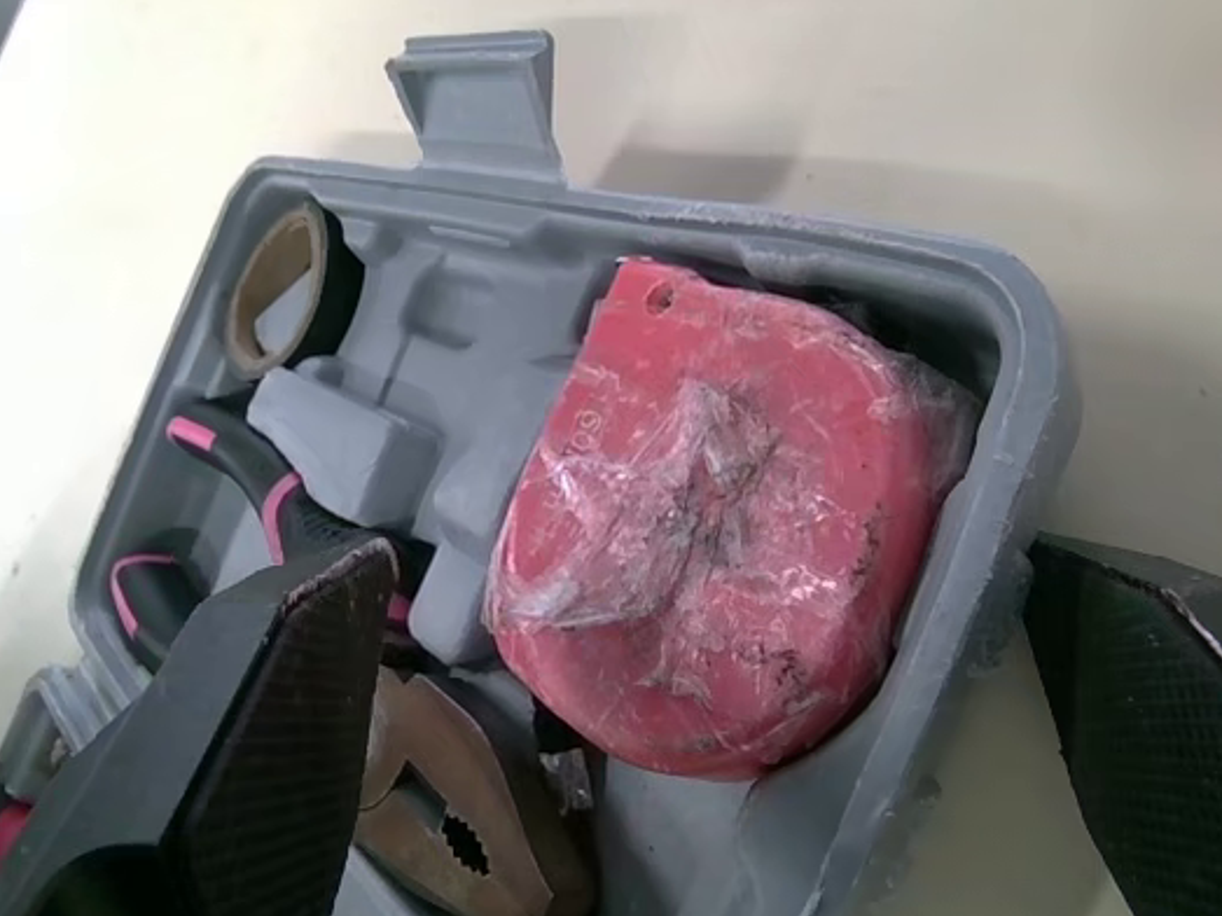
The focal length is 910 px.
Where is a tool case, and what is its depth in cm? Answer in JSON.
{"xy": [741, 886], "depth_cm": 10.0}
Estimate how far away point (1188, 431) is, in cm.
9.4
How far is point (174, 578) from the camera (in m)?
0.206
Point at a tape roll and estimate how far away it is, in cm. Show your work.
Position in the image: (304, 251)
Edge pixels: (259, 377), (334, 215)
Size in the image = √((334 - 259)² + (377 - 215)²) = 179 px
Real size ≈ 3.7 cm
Depth = focal length × real size / size in the image = 910 × 3.7 / 179 = 18.8 cm
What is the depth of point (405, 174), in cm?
16.5
